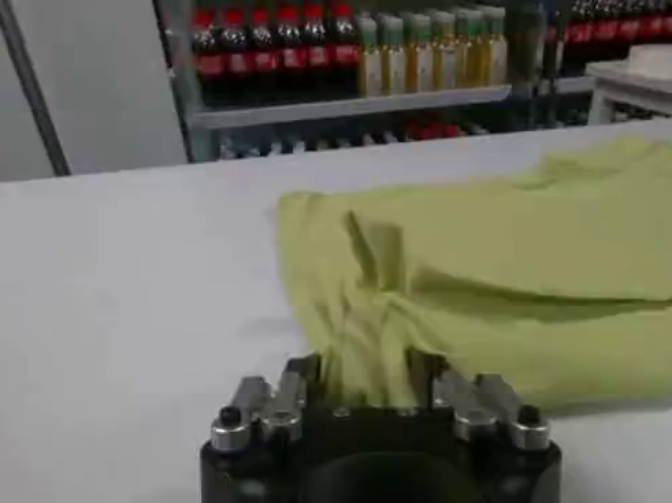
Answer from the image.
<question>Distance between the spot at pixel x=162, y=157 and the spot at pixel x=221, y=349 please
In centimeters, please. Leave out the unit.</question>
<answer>169.6</answer>
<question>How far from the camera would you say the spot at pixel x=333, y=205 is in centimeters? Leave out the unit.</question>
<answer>41.9</answer>
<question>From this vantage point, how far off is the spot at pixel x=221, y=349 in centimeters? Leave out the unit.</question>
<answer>26.1</answer>
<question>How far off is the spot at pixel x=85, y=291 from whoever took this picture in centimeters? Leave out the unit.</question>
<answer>32.8</answer>
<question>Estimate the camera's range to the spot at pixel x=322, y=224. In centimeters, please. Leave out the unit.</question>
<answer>38.7</answer>
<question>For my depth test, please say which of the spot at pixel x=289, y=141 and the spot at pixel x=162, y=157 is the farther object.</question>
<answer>spot at pixel x=162, y=157</answer>
